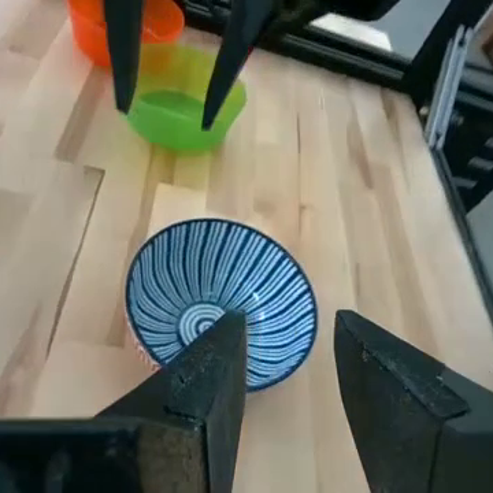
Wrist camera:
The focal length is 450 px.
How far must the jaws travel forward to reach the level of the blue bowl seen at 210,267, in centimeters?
19.4
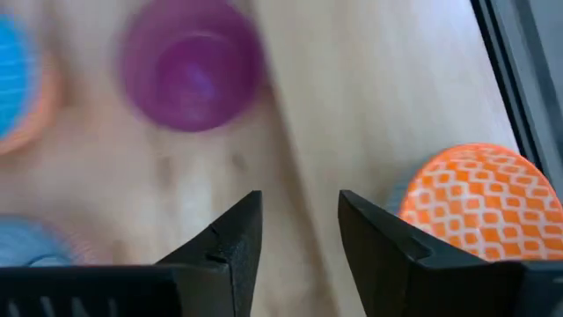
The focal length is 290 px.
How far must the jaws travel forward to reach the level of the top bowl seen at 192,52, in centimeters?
19.5
